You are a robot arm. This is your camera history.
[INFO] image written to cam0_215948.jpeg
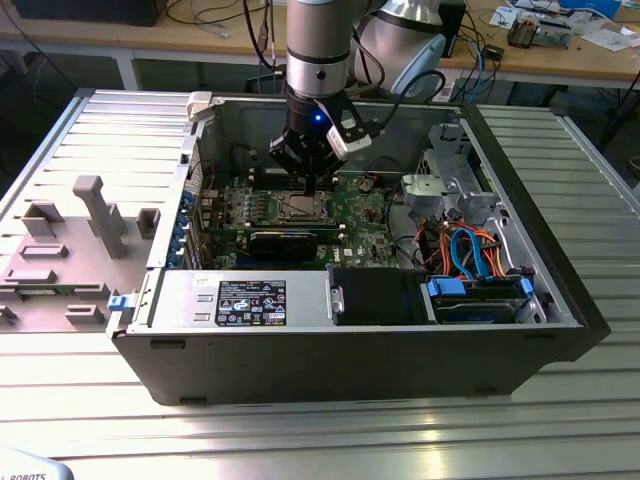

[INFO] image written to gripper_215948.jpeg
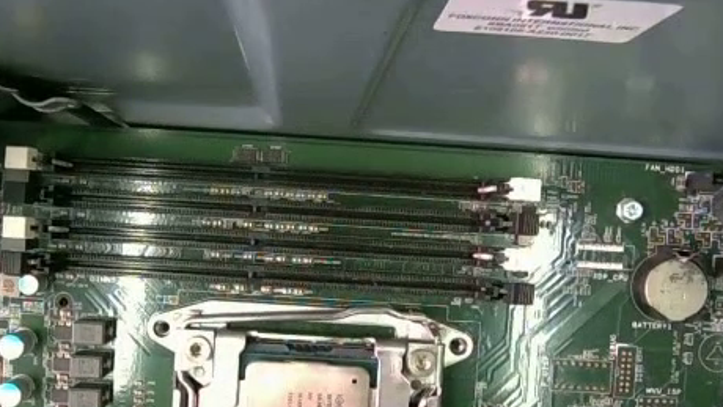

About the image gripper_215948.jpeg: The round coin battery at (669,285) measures 2.3 cm across.
